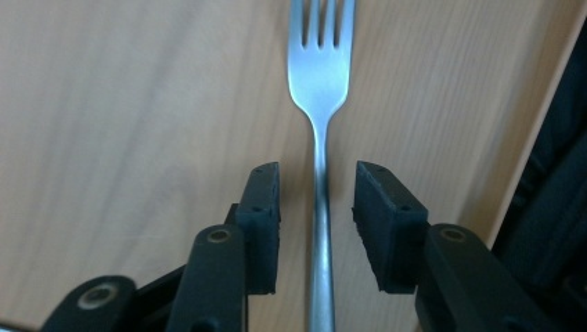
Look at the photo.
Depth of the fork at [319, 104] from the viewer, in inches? 4.5 inches
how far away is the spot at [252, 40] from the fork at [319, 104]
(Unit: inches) 1.4 inches
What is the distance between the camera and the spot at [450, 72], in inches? 4.7 inches
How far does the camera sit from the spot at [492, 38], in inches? 4.6 inches
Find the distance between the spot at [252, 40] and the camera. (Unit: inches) 4.5 inches
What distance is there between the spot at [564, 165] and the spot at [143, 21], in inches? 8.0 inches
